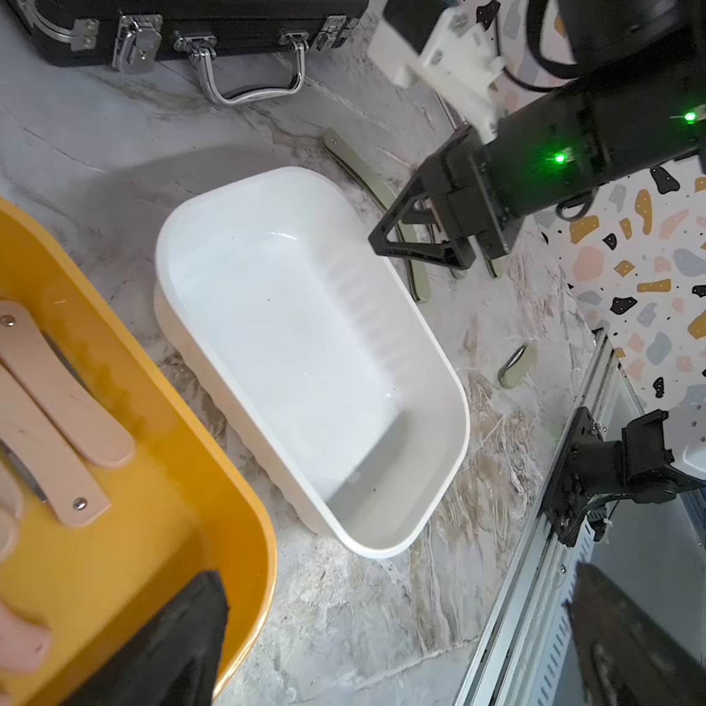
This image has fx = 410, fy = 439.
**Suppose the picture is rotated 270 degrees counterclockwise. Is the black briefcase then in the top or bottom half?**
top

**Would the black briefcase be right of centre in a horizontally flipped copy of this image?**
yes

